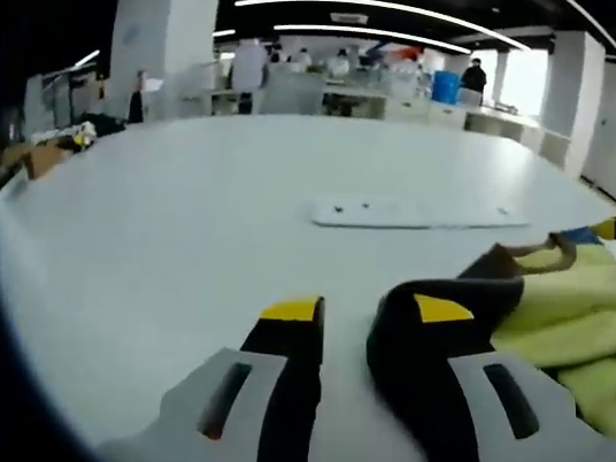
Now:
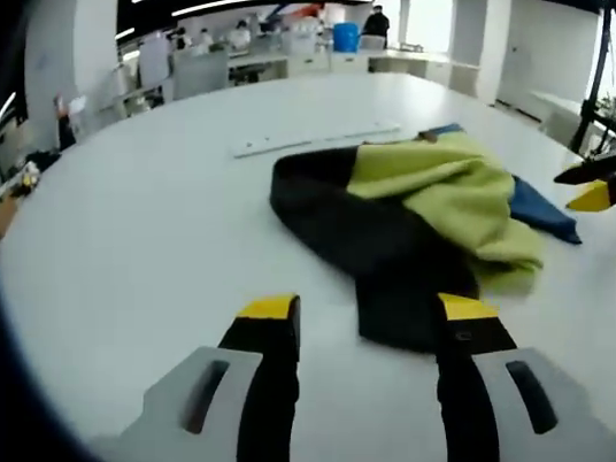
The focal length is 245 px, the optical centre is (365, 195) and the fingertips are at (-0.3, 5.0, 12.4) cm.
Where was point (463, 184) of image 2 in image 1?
out of view
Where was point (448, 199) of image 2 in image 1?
[615, 388]
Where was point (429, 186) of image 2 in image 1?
[597, 362]
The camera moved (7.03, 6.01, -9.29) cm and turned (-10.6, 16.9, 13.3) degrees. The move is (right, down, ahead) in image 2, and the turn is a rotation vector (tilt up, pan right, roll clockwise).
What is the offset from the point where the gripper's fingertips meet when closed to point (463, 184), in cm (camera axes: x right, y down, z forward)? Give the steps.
Match in image 1: out of view, so can't triangulate
Estimated depth ≈ 21.0 cm
Right of the camera ≈ 9.0 cm
Down from the camera ≈ -1.0 cm
From the fingertips = (right, down, depth) − fingertips = (9.0, -1.0, 21.0) − (-0.3, 5.0, 12.4) = (9.3, -6.0, 8.6) cm
Between the fingers? no
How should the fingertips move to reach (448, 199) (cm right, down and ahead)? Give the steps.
Match in image 1: (615, 388)
Lens distortion: too large to triangulate
Estimated depth ≈ 19.4 cm
Right of the camera ≈ 6.9 cm
Down from the camera ≈ 0.4 cm
From the fingertips = (right, down, depth) − fingertips = (6.9, 0.4, 19.4) − (-0.3, 5.0, 12.4) = (7.2, -4.6, 7.0) cm
Between the fingers? no
